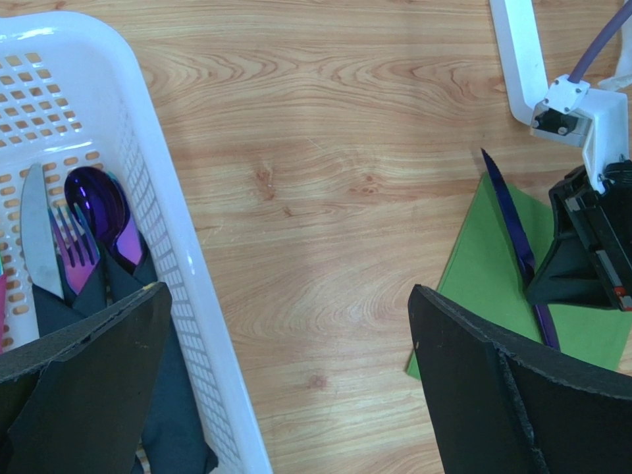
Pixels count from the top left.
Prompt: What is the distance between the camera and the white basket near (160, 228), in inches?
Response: 9.9 in

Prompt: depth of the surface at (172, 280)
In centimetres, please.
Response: 26.2 cm

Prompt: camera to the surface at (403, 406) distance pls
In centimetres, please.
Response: 36.9 cm

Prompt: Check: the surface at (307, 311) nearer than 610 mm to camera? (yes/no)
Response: Yes

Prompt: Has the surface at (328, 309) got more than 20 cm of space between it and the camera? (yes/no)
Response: Yes

